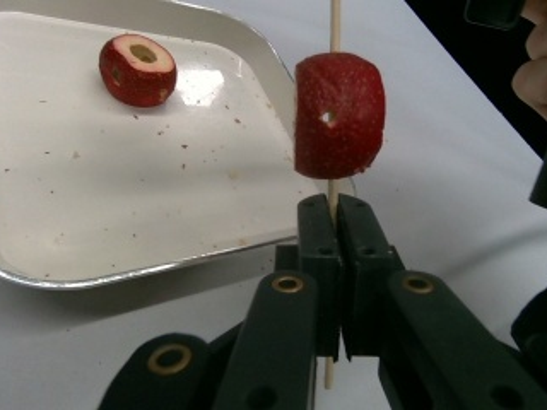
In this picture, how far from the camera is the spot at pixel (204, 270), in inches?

6 in

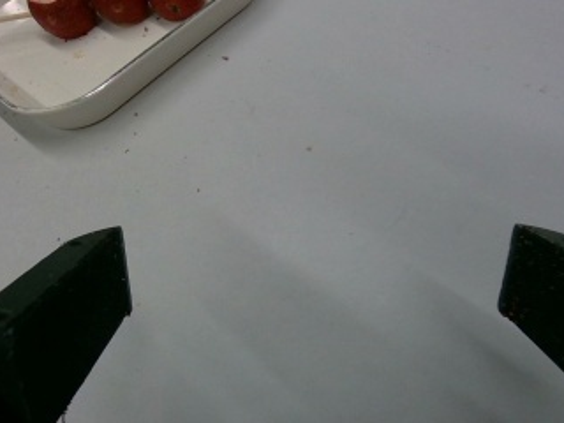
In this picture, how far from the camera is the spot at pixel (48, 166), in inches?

6 in

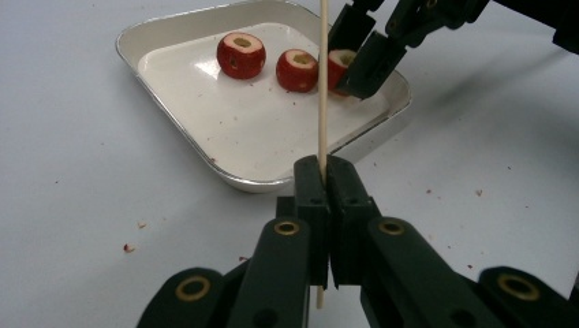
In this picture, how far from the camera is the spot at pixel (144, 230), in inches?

5 in

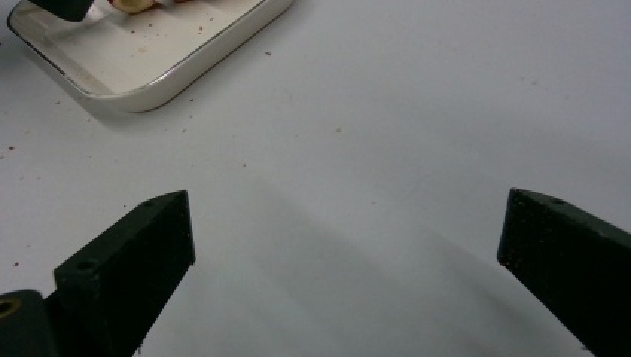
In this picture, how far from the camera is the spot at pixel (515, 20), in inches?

7 in

